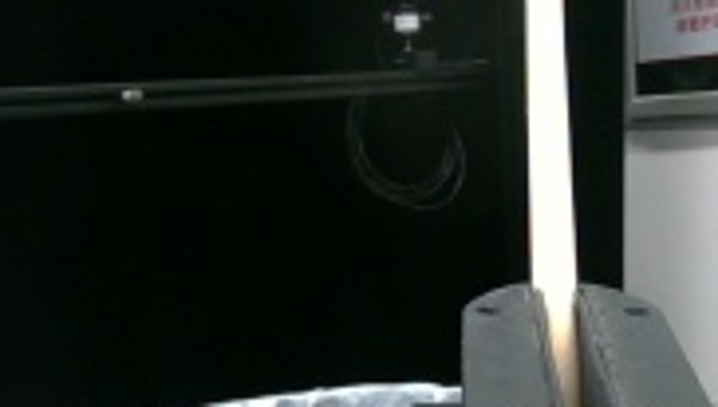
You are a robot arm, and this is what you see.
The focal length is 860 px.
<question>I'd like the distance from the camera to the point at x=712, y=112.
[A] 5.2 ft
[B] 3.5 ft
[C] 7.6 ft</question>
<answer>A</answer>
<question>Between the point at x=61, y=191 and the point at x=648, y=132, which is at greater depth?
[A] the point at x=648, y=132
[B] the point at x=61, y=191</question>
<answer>A</answer>
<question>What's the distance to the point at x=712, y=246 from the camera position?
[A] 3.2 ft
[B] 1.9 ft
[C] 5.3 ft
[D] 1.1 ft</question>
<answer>C</answer>
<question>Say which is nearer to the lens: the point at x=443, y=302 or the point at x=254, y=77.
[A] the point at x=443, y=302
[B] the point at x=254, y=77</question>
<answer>B</answer>
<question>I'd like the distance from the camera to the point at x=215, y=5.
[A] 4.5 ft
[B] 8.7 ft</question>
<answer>A</answer>
